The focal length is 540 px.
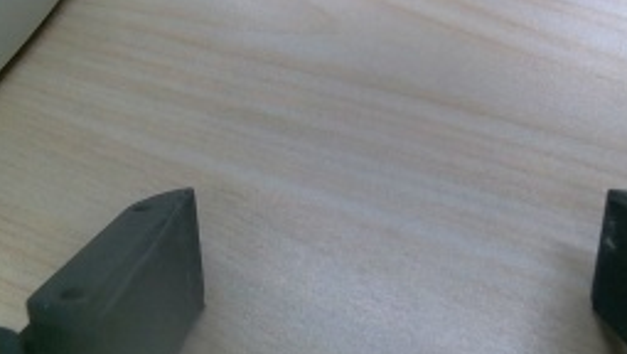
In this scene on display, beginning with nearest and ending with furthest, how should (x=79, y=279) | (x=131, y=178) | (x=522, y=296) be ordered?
(x=79, y=279), (x=522, y=296), (x=131, y=178)

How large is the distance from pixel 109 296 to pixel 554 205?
0.104m

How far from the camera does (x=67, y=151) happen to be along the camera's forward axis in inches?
5.87

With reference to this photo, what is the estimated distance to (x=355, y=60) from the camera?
155 millimetres

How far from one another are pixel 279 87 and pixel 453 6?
2.36 inches

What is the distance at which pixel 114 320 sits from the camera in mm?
69

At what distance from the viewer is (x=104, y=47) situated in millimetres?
166

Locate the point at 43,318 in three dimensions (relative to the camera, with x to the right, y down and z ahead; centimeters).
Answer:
(-3.2, 1.7, 6.5)

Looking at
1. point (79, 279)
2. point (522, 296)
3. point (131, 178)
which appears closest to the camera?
point (79, 279)

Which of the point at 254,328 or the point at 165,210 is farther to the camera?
the point at 254,328

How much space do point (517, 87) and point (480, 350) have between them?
0.074 meters

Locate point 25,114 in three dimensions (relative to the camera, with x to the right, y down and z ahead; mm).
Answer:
(-81, -18, 156)

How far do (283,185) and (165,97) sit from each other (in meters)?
0.046

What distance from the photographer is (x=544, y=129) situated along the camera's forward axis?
0.455 feet

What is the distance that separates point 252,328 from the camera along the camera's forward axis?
12.1cm

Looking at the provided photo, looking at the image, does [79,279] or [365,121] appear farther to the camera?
[365,121]

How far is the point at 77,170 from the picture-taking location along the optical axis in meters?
0.146

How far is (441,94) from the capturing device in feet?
0.482

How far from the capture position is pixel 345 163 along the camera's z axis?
0.456 ft

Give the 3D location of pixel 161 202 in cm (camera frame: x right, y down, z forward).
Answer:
(-2.6, 0.4, 9.3)

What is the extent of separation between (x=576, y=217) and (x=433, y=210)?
3.5cm

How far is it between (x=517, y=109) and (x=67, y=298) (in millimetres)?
119

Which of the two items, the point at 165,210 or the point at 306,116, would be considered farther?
the point at 306,116
